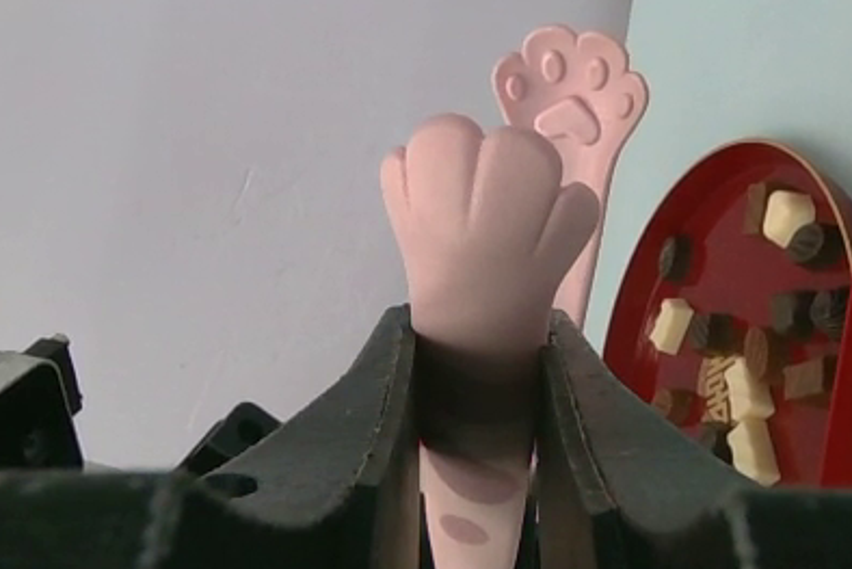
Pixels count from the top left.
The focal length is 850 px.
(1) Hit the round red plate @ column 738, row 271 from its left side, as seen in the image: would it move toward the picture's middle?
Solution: No.
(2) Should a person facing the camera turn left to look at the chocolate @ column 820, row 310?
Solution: Yes.
